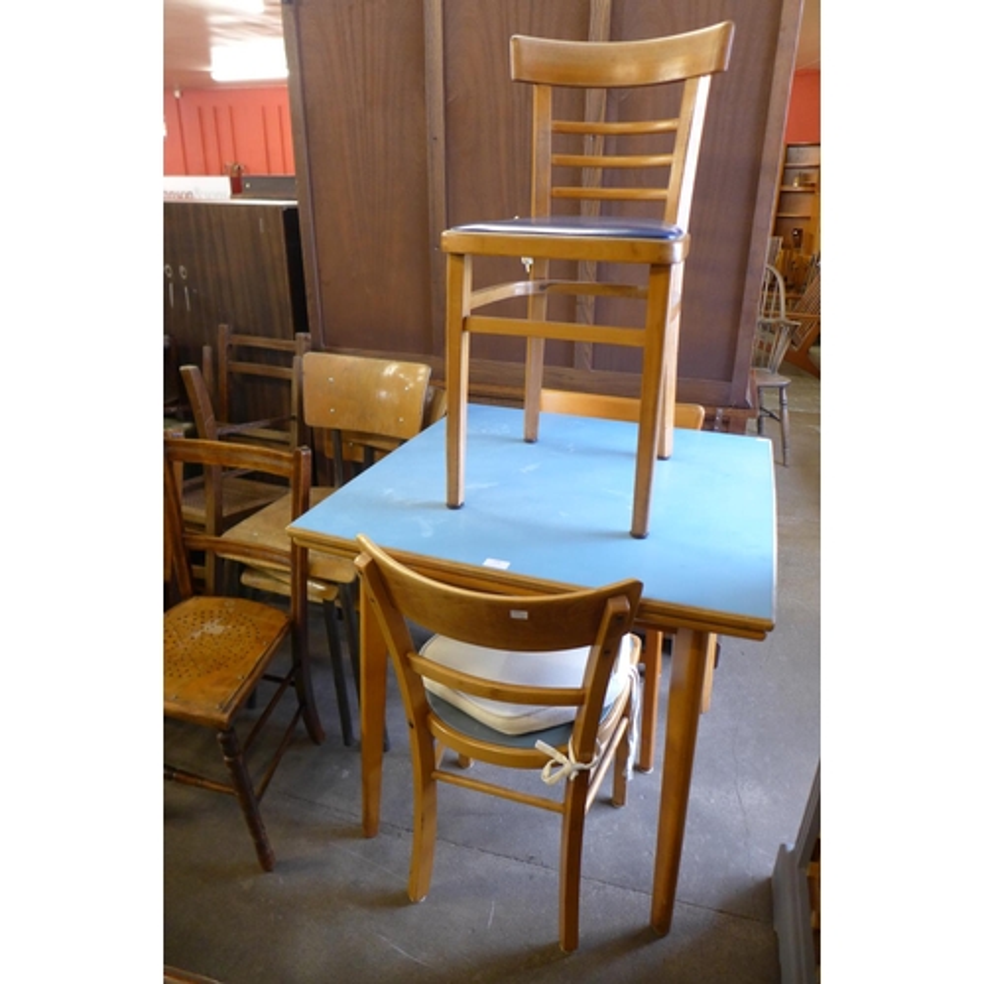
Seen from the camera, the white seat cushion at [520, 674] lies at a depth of 159 centimeters.
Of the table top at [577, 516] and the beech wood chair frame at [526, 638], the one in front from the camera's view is the beech wood chair frame.
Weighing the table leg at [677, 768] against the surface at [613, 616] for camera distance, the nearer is the surface at [613, 616].
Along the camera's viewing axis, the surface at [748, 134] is 213 centimeters out.
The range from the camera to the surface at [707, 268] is 227 centimeters.
